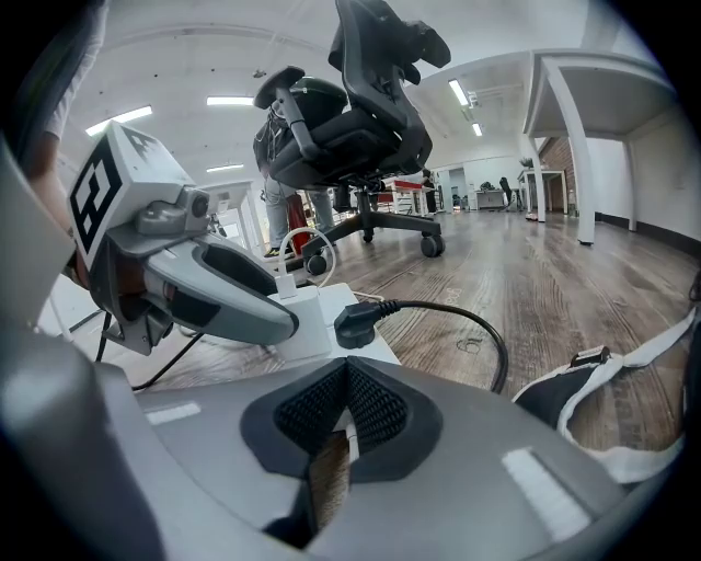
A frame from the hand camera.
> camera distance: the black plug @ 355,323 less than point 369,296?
yep
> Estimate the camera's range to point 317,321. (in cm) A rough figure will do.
It's roughly 12 centimeters from the lens.
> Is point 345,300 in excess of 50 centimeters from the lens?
nope
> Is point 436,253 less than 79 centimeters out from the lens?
yep
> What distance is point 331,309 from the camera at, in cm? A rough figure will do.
The camera is 20 centimeters from point 331,309.
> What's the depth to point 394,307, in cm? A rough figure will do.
The depth is 15 centimeters.
